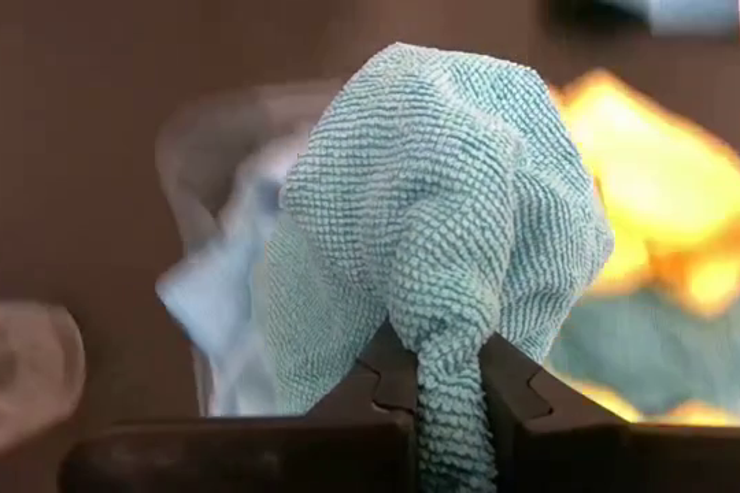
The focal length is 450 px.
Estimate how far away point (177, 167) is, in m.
0.303
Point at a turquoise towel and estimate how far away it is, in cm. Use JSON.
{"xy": [443, 232], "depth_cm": 9.1}
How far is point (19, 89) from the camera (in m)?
0.292
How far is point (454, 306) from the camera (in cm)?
8.4
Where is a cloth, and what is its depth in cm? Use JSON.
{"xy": [668, 356], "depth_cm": 29.9}
